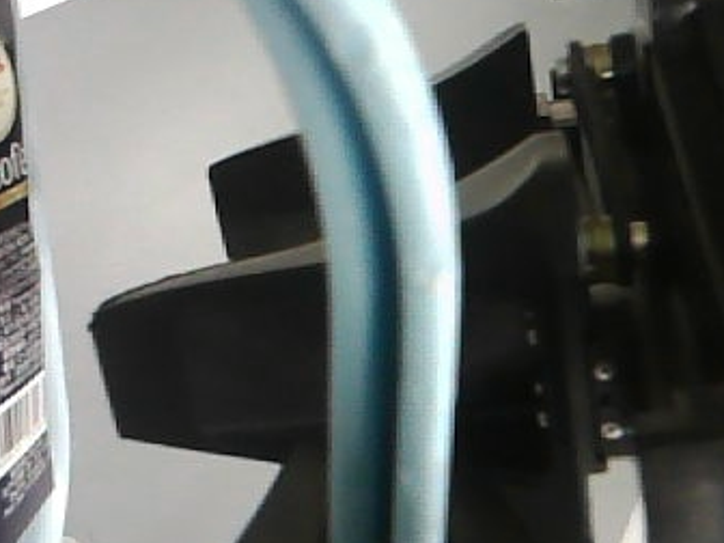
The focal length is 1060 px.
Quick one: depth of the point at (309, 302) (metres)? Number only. 0.158
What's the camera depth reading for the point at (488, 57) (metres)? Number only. 0.217
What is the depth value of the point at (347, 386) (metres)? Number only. 0.093
